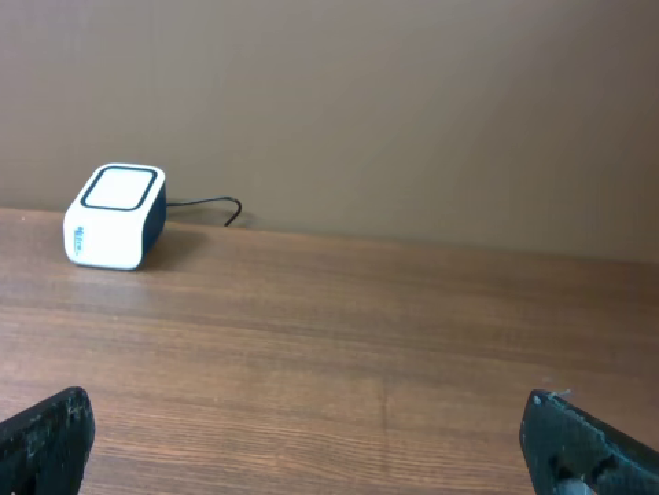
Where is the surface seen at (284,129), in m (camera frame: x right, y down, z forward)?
(-0.060, -0.156, 0.591)

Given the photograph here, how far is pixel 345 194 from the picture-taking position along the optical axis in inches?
24.75

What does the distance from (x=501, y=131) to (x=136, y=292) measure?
493 mm

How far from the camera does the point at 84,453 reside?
90mm

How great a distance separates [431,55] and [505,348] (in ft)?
1.17

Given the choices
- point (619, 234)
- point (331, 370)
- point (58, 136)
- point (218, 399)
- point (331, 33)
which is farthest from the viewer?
point (619, 234)

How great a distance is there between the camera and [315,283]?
51.4 cm

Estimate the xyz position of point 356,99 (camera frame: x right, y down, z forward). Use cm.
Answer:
(3.4, -19.1, 57.6)

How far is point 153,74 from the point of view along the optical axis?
1.832ft

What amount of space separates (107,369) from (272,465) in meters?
0.16

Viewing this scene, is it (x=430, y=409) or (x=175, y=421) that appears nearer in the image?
(x=175, y=421)

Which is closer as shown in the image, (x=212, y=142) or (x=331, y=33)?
(x=331, y=33)

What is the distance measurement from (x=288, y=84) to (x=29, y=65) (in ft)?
1.10

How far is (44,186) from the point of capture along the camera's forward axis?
61.7cm

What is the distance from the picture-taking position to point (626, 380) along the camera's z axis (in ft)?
1.37

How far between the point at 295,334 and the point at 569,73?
1.544 ft

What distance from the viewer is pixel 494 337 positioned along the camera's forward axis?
1.499 feet

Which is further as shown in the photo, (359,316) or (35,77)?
(35,77)

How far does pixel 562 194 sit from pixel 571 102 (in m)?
0.12

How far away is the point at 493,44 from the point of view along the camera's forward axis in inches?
21.76

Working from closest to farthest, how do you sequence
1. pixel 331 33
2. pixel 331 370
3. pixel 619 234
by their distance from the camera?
pixel 331 370
pixel 331 33
pixel 619 234

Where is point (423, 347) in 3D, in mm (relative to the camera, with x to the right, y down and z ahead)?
(89, 95, 428)

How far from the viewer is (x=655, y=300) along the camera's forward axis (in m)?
0.57
